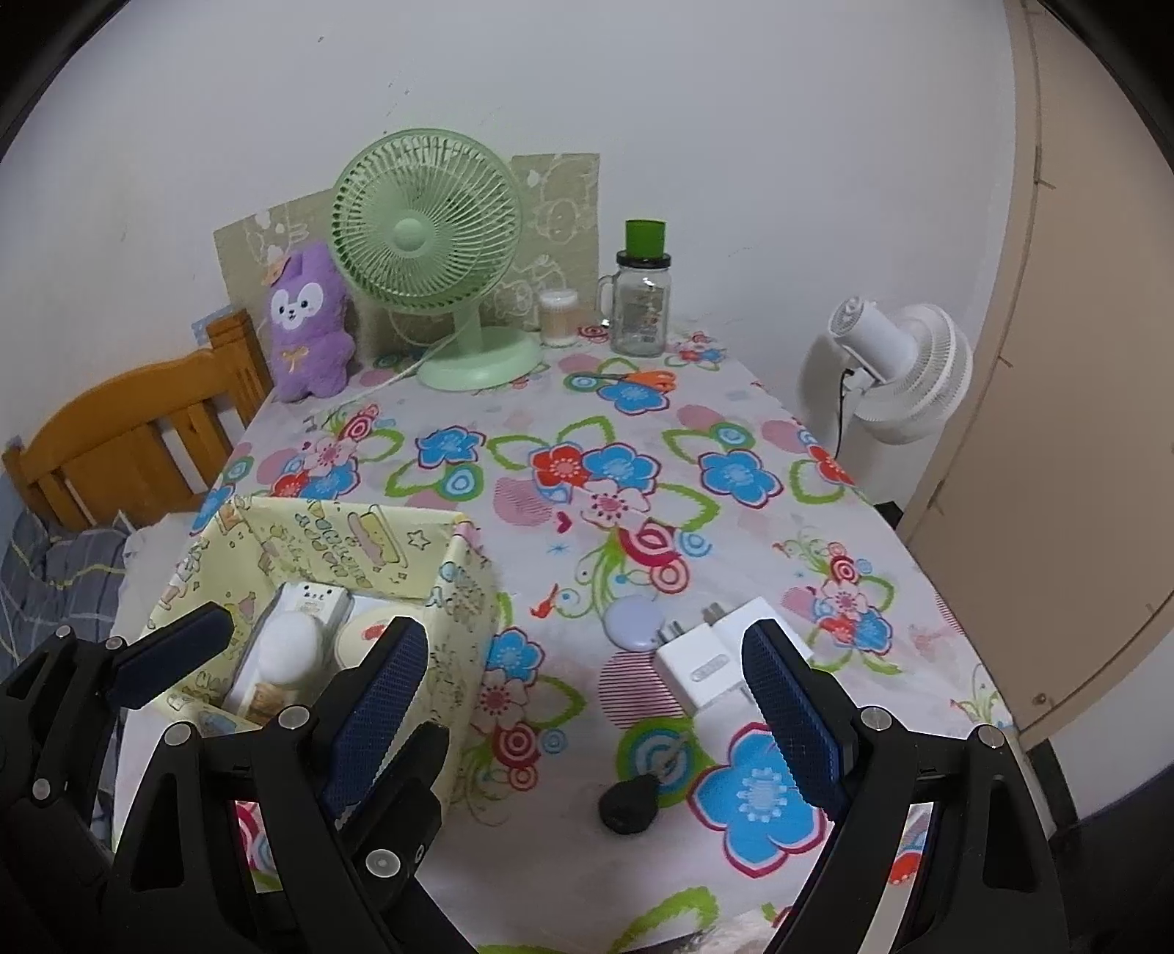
Question: After mirroring the image horizontally, which of the two has the smaller x coordinate, the purple plush bunny or the green lid?
Answer: the green lid

Question: Judging sizes from this photo as if everything were the same distance away, would you overestimate or underestimate the size of the white rectangular packet located at 310,609 relative to the purple plush bunny?
Answer: overestimate

Question: Moving straight from the camera at a steady speed, which of the white rectangular packet located at 310,609 or the green lid would be reached later?
Answer: the green lid

Question: Suppose a detector swapped the horizontal pixel positions of the green desk fan and the green lid, with x growing rightward. Would the x-value it gives the green desk fan be too large or too small?
Answer: too large

Question: Suppose a caption reads 'the white square charger plug appears on the right side of the white rectangular packet located at 310,609'. Is the caption correct?
Answer: yes

Question: Judging sizes from this photo as if everything were the same distance away, would you overestimate or underestimate the size of the green desk fan relative to the white puffy ball?
Answer: underestimate

